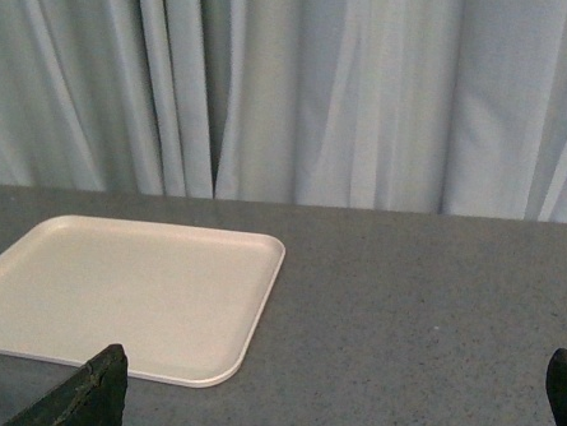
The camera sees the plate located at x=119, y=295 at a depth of 52.1 cm.
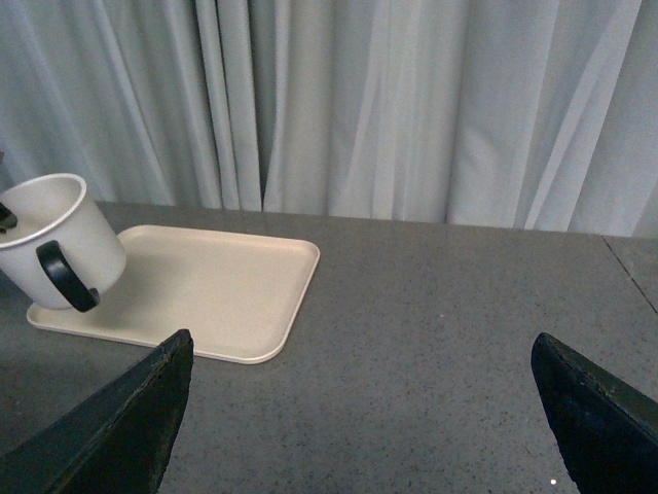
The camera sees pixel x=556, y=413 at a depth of 8.9 cm.
